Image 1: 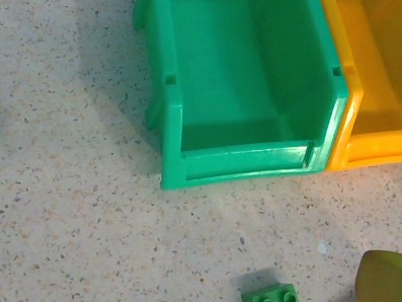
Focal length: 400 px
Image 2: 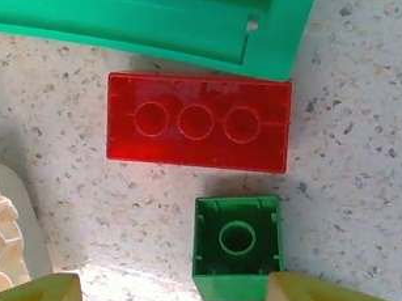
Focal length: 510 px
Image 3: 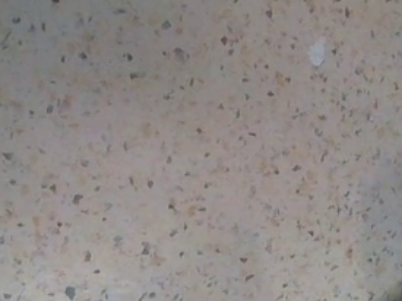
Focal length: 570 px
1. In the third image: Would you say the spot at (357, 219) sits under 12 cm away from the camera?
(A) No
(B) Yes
(A) No
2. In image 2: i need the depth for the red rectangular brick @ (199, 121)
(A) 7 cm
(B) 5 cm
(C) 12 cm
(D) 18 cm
(D) 18 cm
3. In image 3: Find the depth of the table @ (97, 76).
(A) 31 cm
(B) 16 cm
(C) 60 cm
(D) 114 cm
(B) 16 cm
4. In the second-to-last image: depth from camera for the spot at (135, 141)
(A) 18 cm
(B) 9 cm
(A) 18 cm
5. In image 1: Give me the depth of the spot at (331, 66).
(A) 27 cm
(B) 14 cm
(A) 27 cm
